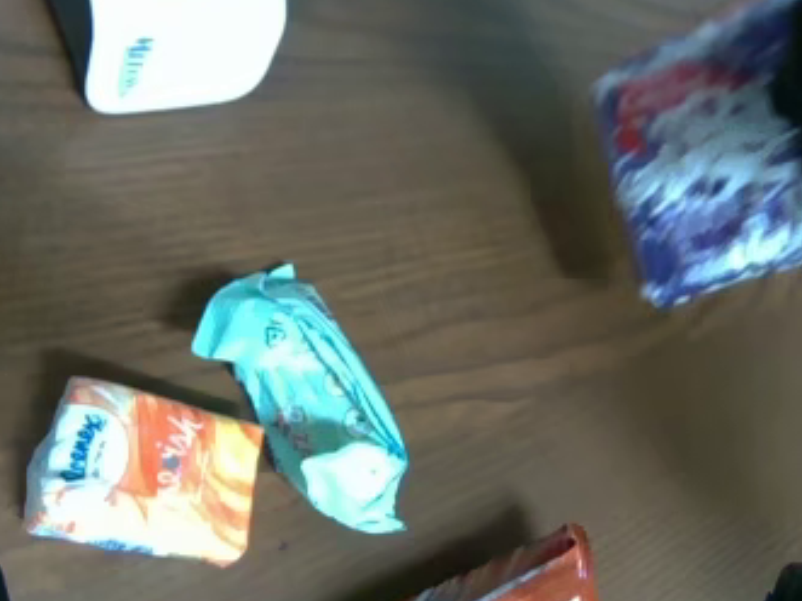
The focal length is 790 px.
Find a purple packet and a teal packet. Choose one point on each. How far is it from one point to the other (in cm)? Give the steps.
Purple packet: at (728, 209), depth ≈ 35.6 cm
Teal packet: at (270, 330), depth ≈ 30.0 cm
Gap in the image plane ≈ 20.7 cm
Depth gap = 35.6 − 30.0 = 5.6 cm
Straight-line distance = √(gap in the image plane² + depth gap²) = √(20.7² + 5.6²) = 21.4 cm
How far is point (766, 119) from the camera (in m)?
0.35
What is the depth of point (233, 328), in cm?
29.7
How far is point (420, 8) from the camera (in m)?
0.48
